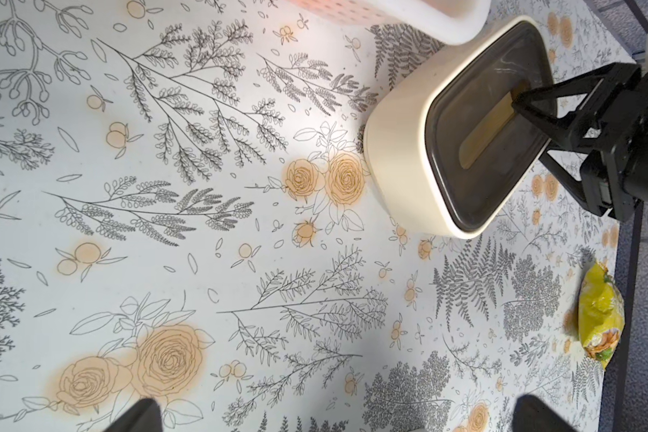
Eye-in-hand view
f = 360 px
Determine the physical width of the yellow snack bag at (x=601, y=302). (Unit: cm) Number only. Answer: 6.9
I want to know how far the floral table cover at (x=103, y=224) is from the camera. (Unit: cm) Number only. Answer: 19.9
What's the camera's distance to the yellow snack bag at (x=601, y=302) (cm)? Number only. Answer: 53.7
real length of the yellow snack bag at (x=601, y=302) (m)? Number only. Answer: 0.145
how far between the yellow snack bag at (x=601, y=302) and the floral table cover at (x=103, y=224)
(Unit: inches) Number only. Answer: 25.0
